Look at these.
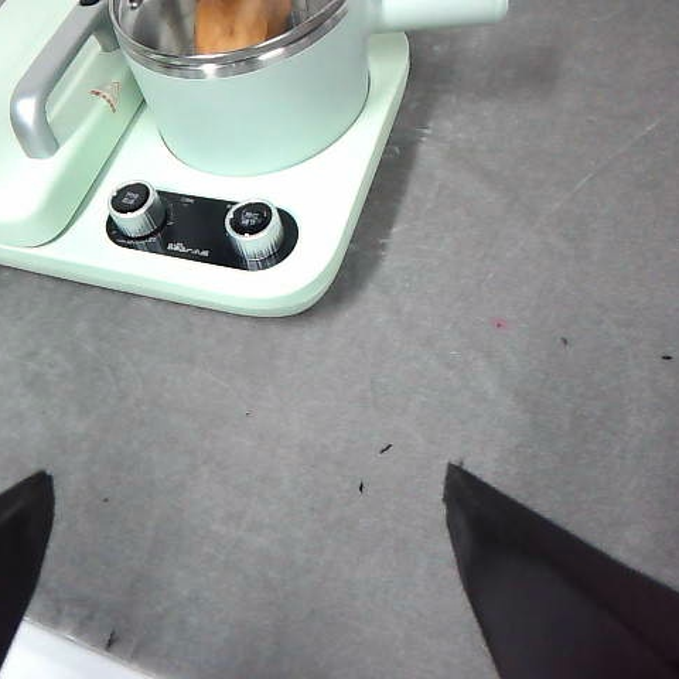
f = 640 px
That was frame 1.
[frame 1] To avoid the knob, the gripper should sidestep right.
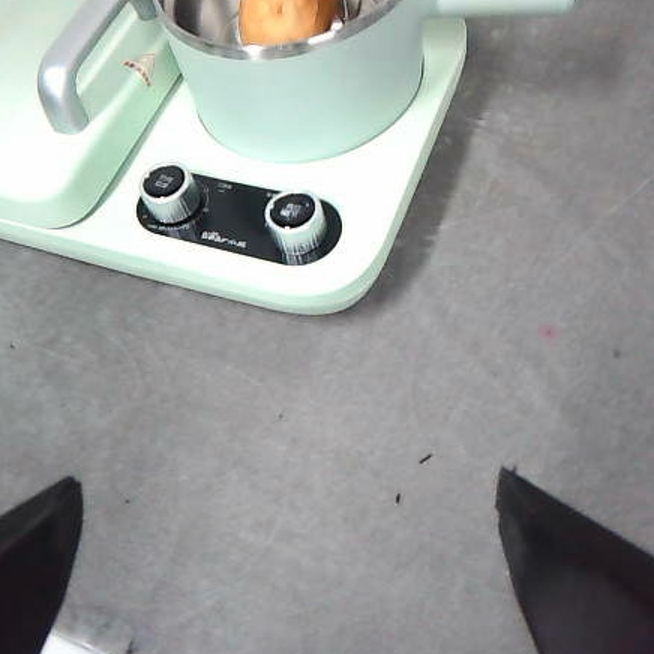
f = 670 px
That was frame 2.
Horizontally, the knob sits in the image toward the left.
